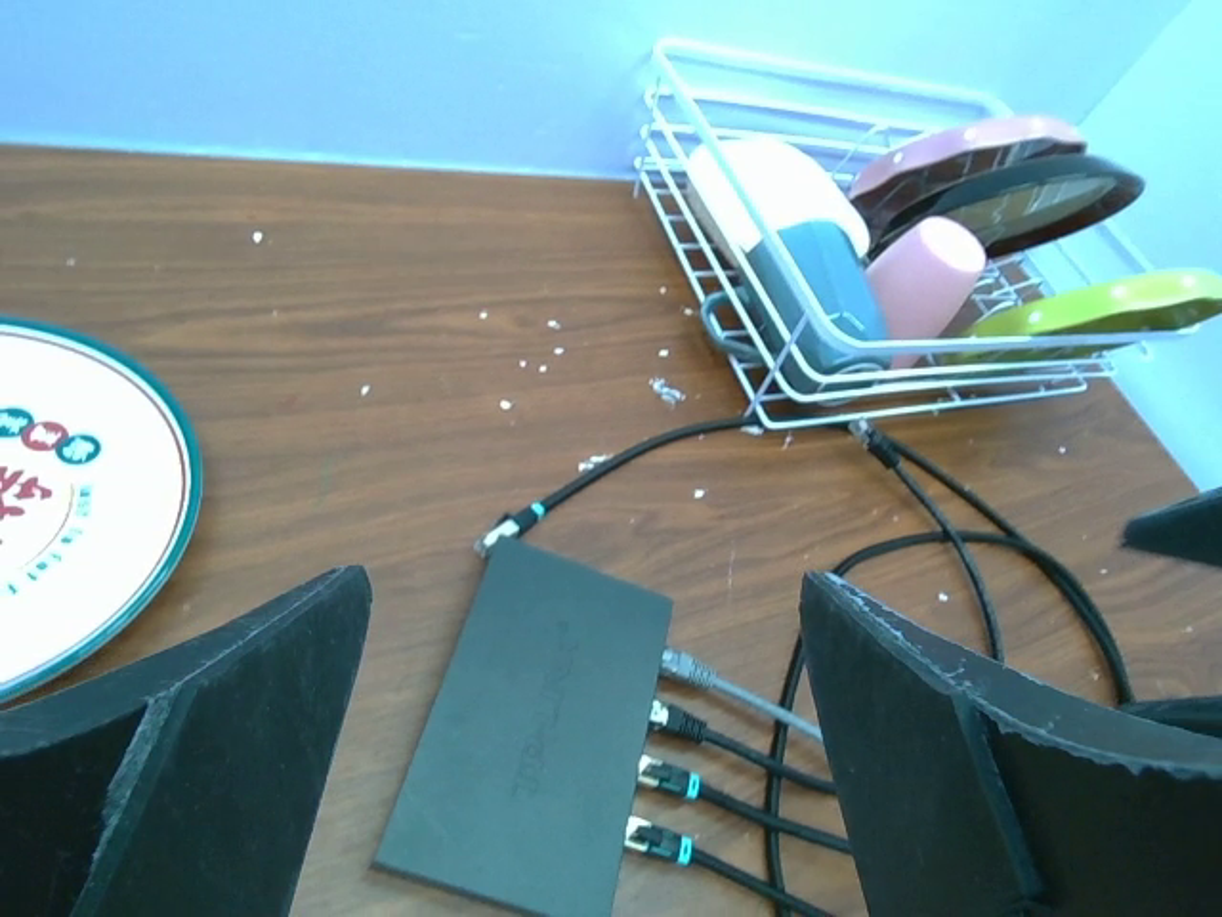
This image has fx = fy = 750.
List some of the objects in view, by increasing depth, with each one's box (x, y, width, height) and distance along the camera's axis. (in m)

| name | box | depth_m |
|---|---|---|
| black ethernet cable | [624, 816, 208, 101] | 0.334 |
| black ethernet cable | [638, 755, 212, 99] | 0.350 |
| black ethernet cable | [649, 699, 185, 96] | 0.371 |
| green plate | [947, 269, 275, 94] | 0.466 |
| blue mug | [701, 222, 189, 173] | 0.500 |
| pink cup | [867, 216, 118, 153] | 0.508 |
| pink plate | [850, 115, 236, 116] | 0.560 |
| black plate | [871, 155, 273, 103] | 0.576 |
| white wire dish rack | [636, 40, 559, 390] | 0.603 |

